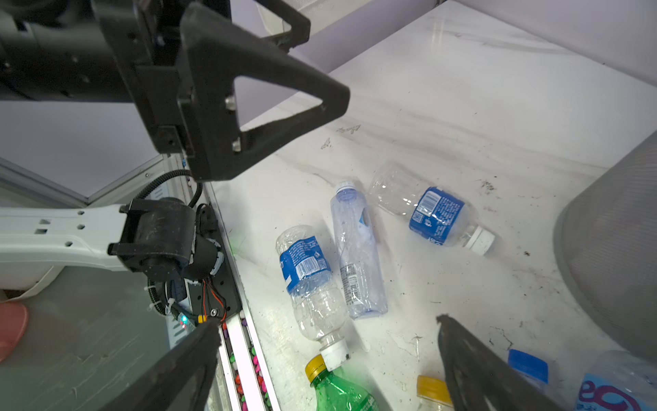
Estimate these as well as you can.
Prompt: From the camera's point of view, how much farther is point (544,58) than point (333,266)? Tell me briefly.
Response: Around 8.6 centimetres, I think.

Prompt: Estimate how far point (122,45) lies from point (524,222) in the physical scene. Tell me briefly.
Response: 42.8 centimetres

Prompt: Is point (524,222) at a shallower depth than point (122,45)?
Response: No.

Prompt: What distance separates point (248,250) from the camera? Tell me briefly.
Response: Depth: 39.0 centimetres.

Prompt: Depth of point (204,99) from the viewer? Tell me briefly.
Response: About 9.0 centimetres.

Prompt: For the log: distance between point (544,58) and point (333,266)? Answer in a sentence.
Response: They're about 53.5 centimetres apart.

Prompt: What's the distance to point (213,318) from the camera position? Tell me briefly.
Response: Looks like 33.5 centimetres.

